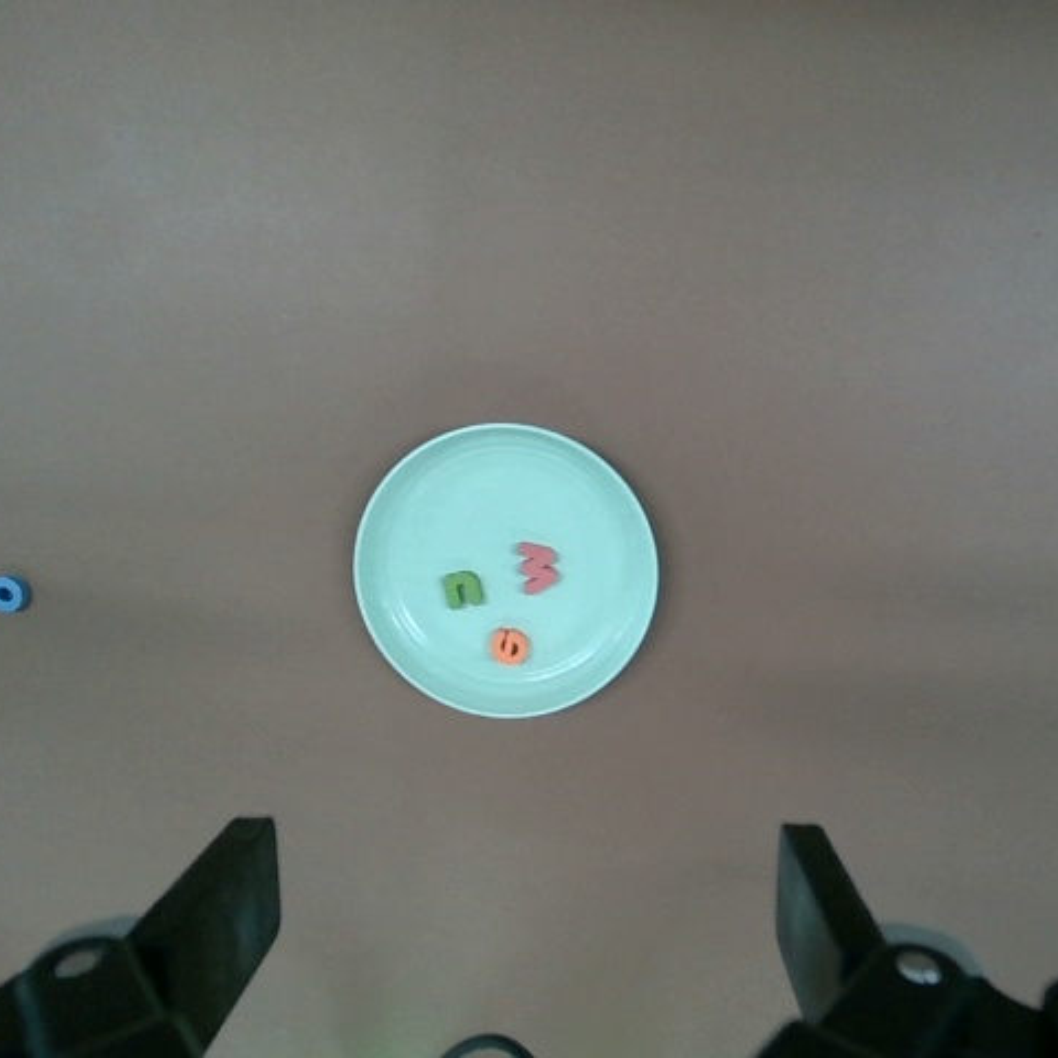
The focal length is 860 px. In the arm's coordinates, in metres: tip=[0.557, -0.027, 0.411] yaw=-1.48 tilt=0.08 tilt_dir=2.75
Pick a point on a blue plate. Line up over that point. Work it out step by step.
Blue plate: at (477, 494)
Where the gripper would land: (590, 511)
Offset right in the picture: about -0.074 m
Offset up in the picture: about 0.012 m
Picture right, in the arm's axes = (cos(yaw), sin(yaw)) = (cos(-1.48), sin(-1.48)) = (0.091, -0.996)
Picture up, in the arm's axes = (-sin(yaw), cos(yaw)) = (0.996, 0.091)
Move = offset right * picture right + offset up * picture up = -0.074 * (0.091, -0.996) + 0.012 * (0.996, 0.091) = (0.005, 0.075) m
Goal = tip + move = (0.557, -0.027) + (0.005, 0.075) = (0.562, 0.048) m
Length of the move = sqrt(0.005^2 + 0.075^2) = 0.075 m
Already lined up (within 0.02 m)? 0.075 >= 0.02, so no
